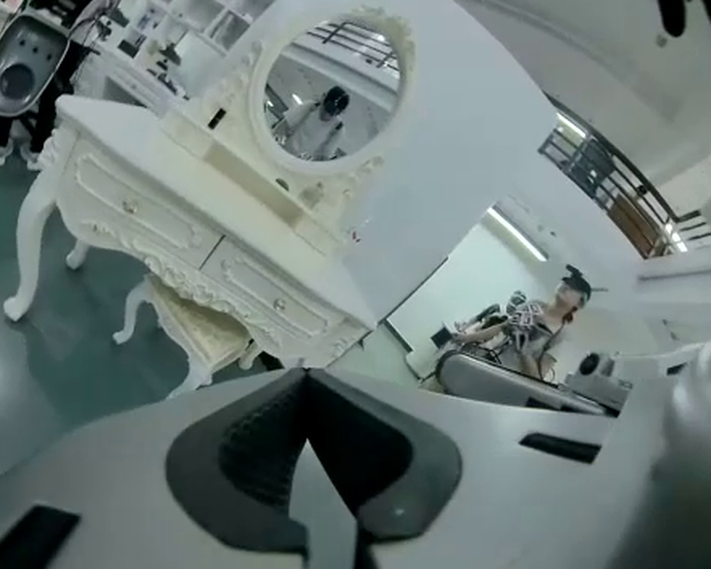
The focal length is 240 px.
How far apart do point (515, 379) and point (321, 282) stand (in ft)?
1.872

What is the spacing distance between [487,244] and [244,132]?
13.091 feet

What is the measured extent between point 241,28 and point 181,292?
2635mm

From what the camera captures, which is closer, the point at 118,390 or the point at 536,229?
the point at 118,390

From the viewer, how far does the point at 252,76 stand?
0.573 metres

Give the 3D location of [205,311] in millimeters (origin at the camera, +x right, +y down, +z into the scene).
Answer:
(-456, 97, 665)

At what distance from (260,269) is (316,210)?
409 mm

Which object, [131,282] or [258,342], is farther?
[131,282]

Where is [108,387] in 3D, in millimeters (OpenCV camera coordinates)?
(-807, 396, 558)

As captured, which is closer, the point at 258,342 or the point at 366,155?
the point at 258,342

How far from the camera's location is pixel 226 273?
0.530m

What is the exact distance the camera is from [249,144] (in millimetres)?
687

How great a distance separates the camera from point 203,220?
44.6 centimetres

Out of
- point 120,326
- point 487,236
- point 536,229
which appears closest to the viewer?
point 120,326

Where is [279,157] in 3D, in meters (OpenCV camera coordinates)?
(-0.255, -0.442, 0.740)

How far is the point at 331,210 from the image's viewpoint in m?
0.899

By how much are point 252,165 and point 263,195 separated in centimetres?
11.4

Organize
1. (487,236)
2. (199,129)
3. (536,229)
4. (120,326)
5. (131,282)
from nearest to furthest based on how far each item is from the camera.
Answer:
1. (199,129)
2. (120,326)
3. (131,282)
4. (536,229)
5. (487,236)

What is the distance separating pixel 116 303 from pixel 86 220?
695 mm

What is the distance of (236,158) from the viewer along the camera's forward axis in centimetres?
65.5

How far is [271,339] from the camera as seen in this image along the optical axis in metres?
0.641

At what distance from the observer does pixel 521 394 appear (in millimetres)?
134

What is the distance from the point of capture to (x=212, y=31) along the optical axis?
126.5 centimetres
